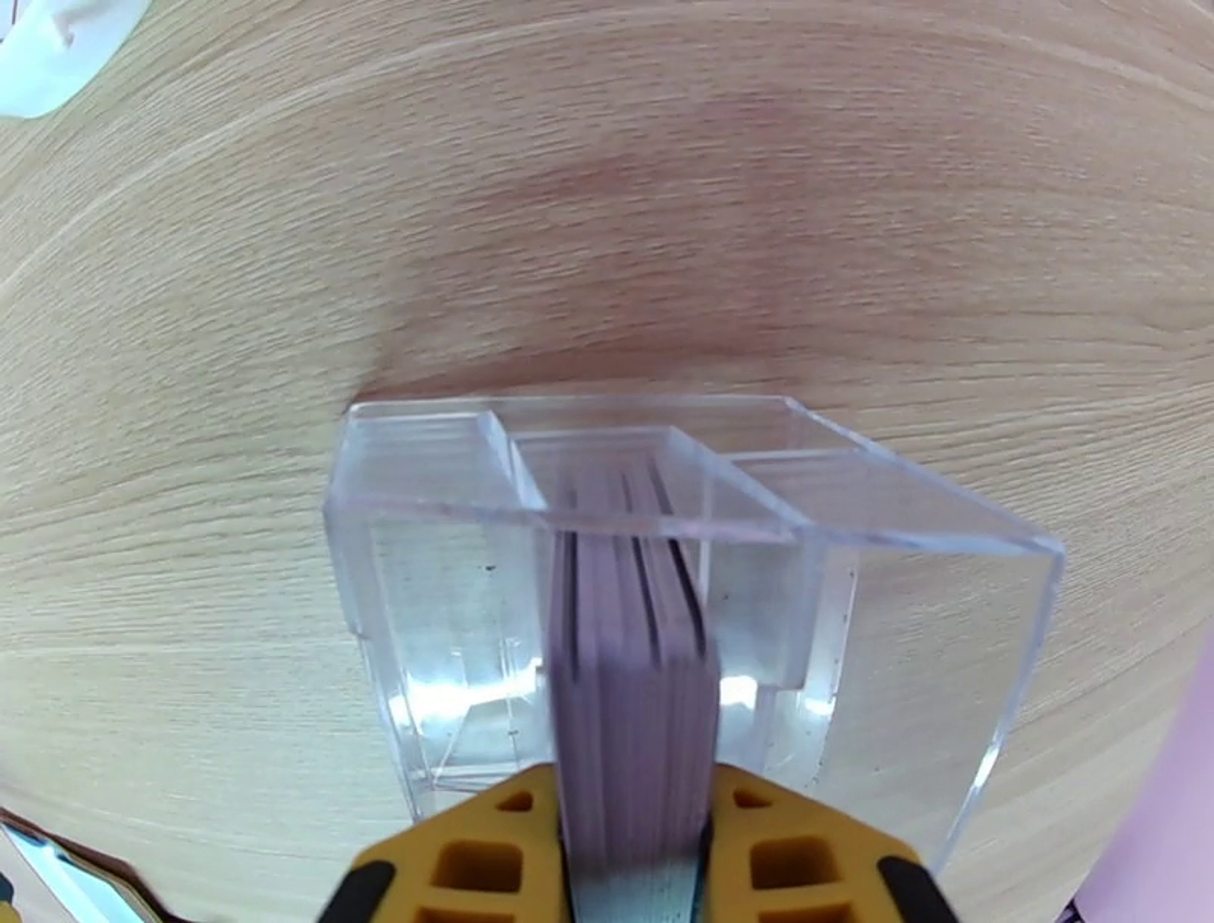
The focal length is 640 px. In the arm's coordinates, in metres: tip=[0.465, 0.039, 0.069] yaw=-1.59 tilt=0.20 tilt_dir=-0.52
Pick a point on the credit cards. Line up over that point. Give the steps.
Credit cards: at (636, 668)
Spot straight below the gripper: (642, 794)
Gap right in the picture: about -0.004 m
Gap up in the picture: about 0.038 m
Picture right, in the arm's axes = (cos(yaw), sin(yaw)) = (cos(-1.59), sin(-1.59)) = (-0.019, -1.000)
Picture up, in the arm's axes = (-sin(yaw), cos(yaw)) = (1.000, -0.019)
Move = gap right * picture right + gap up * picture up = -0.004 * (-0.019, -1.000) + 0.038 * (1.000, -0.019) = (0.038, 0.003) m
New position = tip + move = (0.465, 0.039) + (0.038, 0.003) = (0.503, 0.042) m
Length of the move = sqrt(0.038^2 + 0.003^2) = 0.038 m
Lined up to begin with (within 0.02 m)? 0.038 >= 0.02, so no
